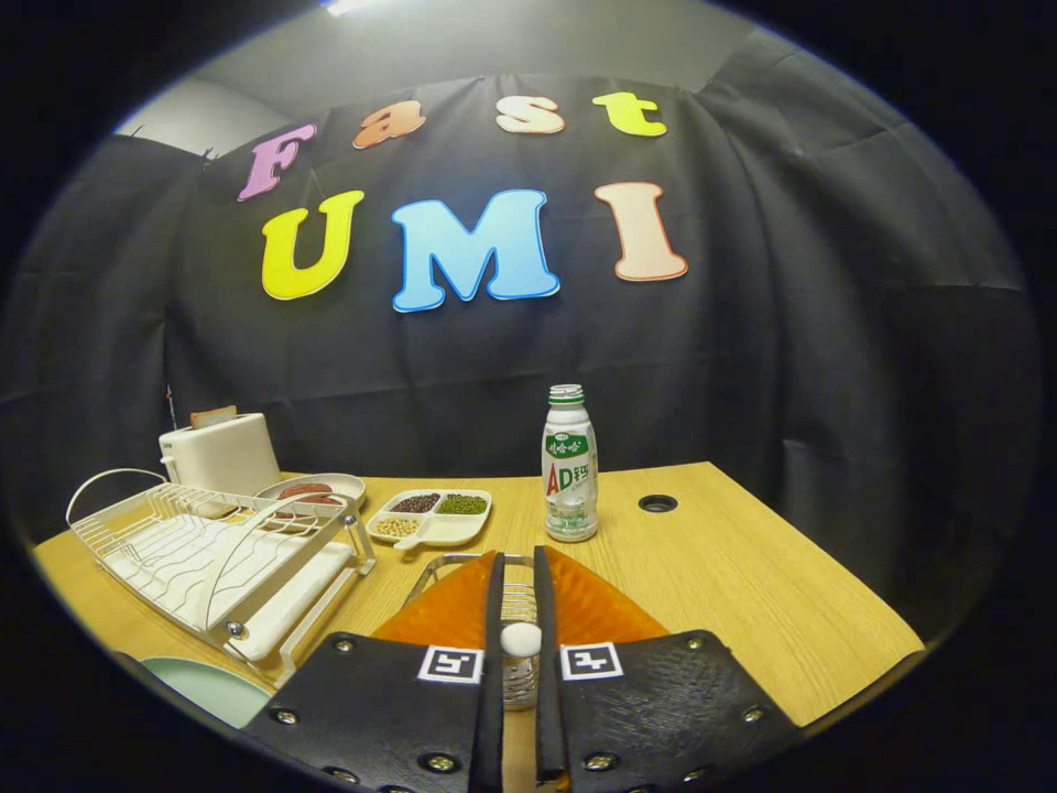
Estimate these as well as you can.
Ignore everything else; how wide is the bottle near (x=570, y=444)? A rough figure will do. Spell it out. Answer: six centimetres
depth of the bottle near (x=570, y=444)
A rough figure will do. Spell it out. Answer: thirty-six centimetres
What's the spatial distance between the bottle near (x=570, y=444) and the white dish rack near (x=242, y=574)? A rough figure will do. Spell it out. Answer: forty-one centimetres
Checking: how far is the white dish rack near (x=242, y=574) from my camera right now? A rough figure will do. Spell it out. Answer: twenty-seven centimetres
